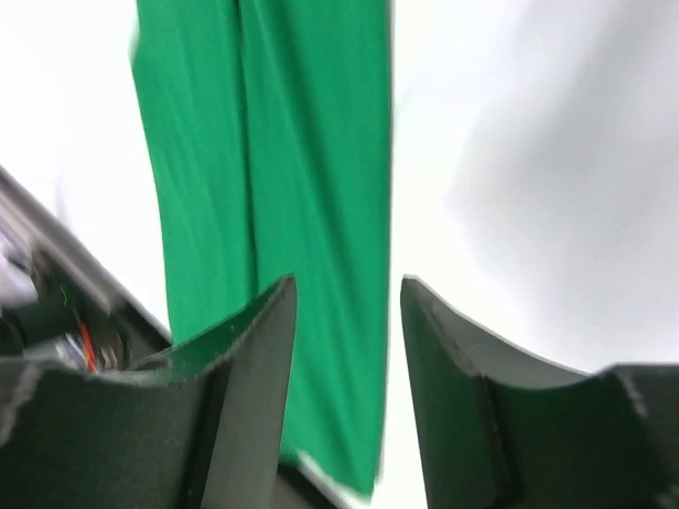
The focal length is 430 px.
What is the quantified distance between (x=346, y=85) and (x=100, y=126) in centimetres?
26.9

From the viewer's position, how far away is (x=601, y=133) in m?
0.185

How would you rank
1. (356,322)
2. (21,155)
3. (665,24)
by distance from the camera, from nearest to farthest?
(665,24) → (356,322) → (21,155)

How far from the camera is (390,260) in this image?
0.255 metres

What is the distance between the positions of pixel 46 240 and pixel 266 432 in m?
0.468

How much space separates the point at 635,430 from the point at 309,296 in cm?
26.3

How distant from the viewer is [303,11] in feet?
0.786

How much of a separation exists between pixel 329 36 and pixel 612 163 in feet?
0.503

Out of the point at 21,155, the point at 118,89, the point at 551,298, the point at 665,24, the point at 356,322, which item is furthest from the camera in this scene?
the point at 21,155

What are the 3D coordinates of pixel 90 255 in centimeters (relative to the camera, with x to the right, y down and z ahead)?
(-25.3, 0.0, 45.4)

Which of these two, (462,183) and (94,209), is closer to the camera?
(462,183)

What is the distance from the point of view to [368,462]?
297mm

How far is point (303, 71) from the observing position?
0.812ft

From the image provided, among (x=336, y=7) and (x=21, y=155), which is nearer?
(x=336, y=7)

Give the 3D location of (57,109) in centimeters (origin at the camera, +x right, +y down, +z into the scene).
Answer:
(-27.5, -14.2, 43.4)

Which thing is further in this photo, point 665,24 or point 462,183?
point 462,183

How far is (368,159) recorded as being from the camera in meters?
0.241

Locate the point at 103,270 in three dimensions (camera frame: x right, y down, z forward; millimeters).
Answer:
(-236, 15, 446)

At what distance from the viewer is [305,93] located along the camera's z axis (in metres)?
0.250

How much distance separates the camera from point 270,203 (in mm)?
291

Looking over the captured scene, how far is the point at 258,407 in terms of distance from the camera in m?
0.096

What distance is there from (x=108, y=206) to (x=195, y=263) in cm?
12.8

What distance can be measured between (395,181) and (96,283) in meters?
0.339
